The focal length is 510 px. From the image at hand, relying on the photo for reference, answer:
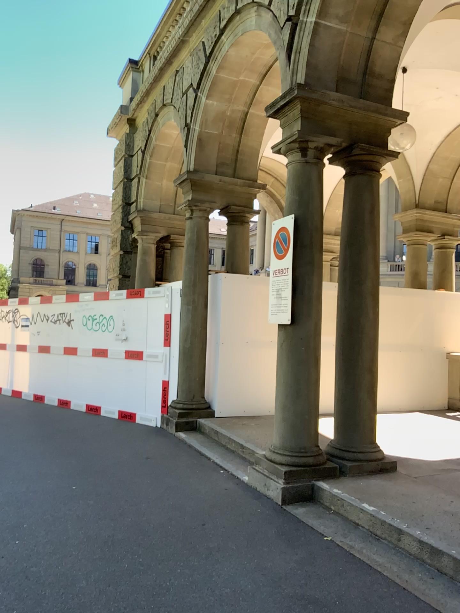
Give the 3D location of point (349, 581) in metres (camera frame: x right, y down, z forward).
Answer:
(0.72, 1.67, 3.10)

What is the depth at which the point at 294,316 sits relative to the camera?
187 inches

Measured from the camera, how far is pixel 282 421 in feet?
15.8

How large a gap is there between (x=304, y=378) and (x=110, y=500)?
2.01 metres

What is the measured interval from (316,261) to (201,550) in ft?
8.62

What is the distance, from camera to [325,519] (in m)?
4.03

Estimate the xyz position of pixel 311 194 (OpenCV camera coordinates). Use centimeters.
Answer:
(75, -103, 476)

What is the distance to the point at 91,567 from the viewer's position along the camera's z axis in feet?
10.6

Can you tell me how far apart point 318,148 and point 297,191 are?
0.44 m

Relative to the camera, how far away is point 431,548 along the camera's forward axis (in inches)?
130

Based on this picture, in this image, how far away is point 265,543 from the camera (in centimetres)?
361

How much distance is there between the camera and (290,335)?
477cm

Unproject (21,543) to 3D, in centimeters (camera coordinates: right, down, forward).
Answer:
(-145, 165, 355)

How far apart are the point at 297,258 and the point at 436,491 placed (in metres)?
2.32

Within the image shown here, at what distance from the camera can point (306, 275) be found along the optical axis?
473 cm

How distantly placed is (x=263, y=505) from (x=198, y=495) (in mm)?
598

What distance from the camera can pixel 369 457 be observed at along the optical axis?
491 cm
